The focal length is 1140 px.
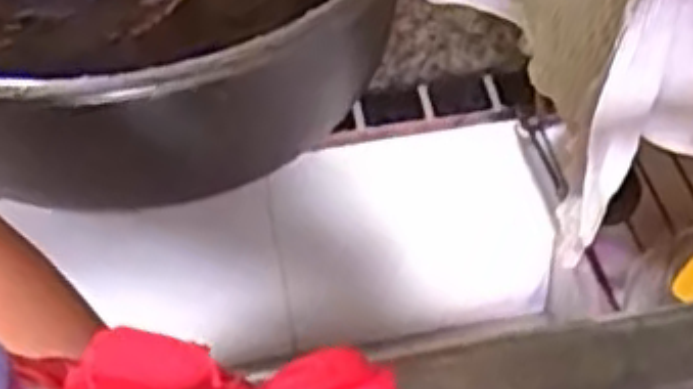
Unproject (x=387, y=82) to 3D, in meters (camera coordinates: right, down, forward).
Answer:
(0.025, -0.068, 0.698)

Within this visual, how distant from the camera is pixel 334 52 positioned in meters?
0.62

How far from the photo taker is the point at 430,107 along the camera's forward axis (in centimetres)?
66.6

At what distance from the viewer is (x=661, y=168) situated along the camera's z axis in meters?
0.58

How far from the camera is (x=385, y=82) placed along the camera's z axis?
699 millimetres

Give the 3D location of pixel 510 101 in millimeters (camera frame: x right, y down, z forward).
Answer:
(97, -55, 674)

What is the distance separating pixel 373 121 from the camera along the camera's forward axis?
0.67m

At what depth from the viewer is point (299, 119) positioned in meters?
0.63

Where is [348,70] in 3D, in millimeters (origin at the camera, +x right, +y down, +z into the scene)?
(1, -68, 630)

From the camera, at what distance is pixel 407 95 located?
686mm

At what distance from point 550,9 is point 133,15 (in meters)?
0.28

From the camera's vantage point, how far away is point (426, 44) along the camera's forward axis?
28.35 inches

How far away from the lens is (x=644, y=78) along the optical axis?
0.35 metres
